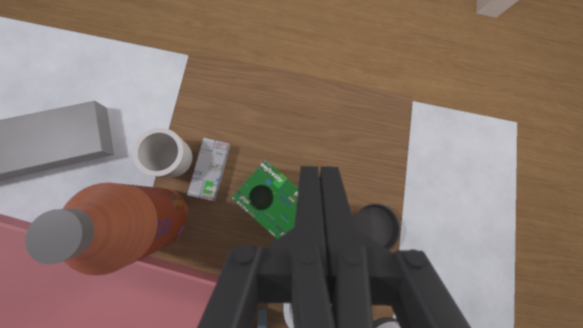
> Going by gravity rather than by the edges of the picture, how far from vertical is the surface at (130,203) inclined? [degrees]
about 30°
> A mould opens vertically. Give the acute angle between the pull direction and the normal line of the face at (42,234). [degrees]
about 0°
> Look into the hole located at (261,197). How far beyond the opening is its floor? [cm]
about 4cm
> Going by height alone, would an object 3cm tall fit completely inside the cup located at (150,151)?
yes
